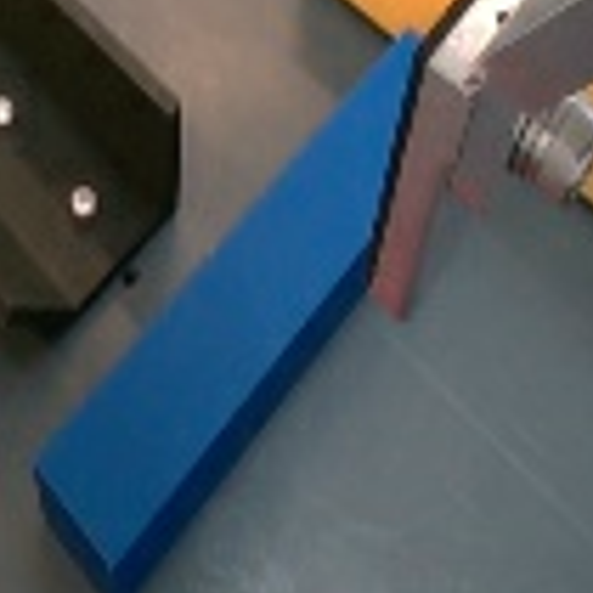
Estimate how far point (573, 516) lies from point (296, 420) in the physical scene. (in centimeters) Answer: approx. 9.8 centimeters
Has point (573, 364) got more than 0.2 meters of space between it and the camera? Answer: yep
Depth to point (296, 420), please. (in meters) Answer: approx. 0.325 meters
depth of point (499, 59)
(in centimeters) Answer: approx. 11.3 centimeters
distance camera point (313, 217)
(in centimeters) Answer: approx. 31.7 centimeters
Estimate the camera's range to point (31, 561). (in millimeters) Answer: approx. 290 millimeters
